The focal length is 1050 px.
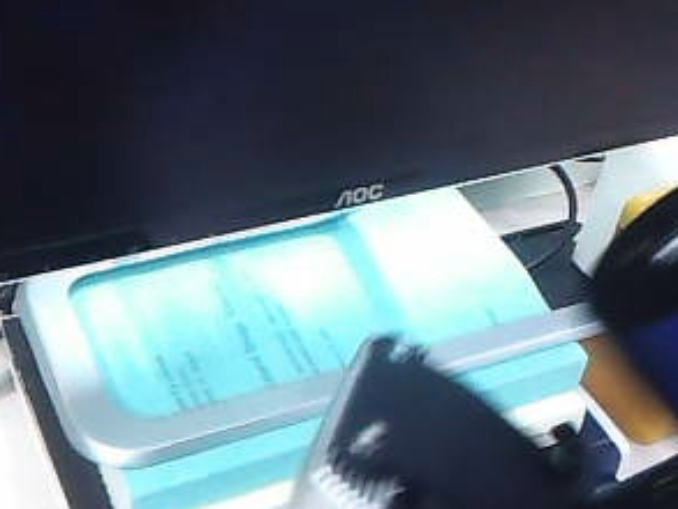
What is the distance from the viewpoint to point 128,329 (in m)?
0.53

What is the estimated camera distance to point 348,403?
0.918 feet

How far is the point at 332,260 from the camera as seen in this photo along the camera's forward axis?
0.59 metres

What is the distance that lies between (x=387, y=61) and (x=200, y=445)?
0.625ft

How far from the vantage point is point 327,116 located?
44.6cm

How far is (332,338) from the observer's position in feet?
1.78

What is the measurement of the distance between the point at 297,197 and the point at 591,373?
0.909ft

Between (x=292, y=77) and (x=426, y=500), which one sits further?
(x=292, y=77)

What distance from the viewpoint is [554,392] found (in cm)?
56.0

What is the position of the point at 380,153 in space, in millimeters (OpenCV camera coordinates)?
(19, -45, 476)

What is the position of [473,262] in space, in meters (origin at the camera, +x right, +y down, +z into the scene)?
(0.076, 0.005, 0.599)

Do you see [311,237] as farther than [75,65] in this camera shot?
Yes

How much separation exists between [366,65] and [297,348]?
16.0cm

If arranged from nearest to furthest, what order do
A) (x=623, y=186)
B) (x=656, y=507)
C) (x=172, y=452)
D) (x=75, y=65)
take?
(x=656, y=507)
(x=75, y=65)
(x=172, y=452)
(x=623, y=186)

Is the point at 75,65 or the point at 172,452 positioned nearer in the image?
the point at 75,65

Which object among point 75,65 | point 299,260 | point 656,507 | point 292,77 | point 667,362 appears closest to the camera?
point 667,362

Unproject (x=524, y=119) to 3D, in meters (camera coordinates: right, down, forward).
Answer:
(0.087, -0.064, 0.504)

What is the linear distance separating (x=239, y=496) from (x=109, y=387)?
0.08 metres

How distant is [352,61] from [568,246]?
1.250ft

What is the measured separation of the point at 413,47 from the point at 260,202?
0.09 m

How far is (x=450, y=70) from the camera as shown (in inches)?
18.16

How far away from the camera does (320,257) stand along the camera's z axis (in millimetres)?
589

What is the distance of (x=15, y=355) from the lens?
575 mm
